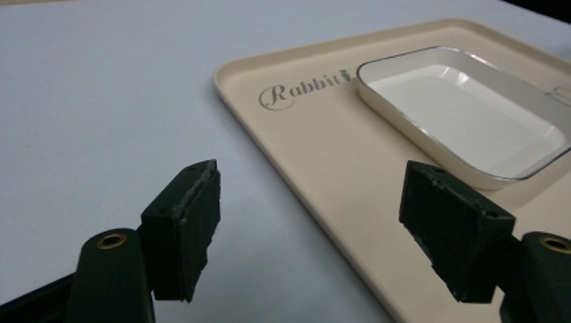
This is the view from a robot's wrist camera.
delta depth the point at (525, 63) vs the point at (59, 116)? Approximately 130 mm
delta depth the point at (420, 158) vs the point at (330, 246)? Approximately 53 mm
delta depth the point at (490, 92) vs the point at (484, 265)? Approximately 226 mm
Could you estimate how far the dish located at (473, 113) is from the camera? Approximately 266 mm
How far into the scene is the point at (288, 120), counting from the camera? Approximately 235 mm
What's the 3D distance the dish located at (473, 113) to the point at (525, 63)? Approximately 163 mm
